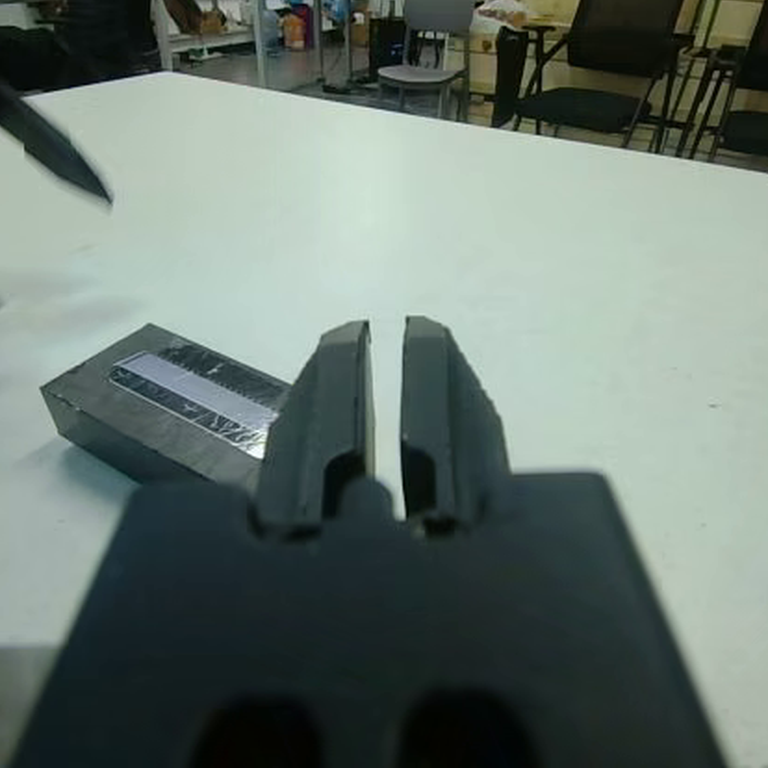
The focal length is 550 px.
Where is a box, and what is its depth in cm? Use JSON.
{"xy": [169, 410], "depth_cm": 21.3}
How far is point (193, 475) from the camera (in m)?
0.19
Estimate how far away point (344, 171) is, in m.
0.52
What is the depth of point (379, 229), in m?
0.41
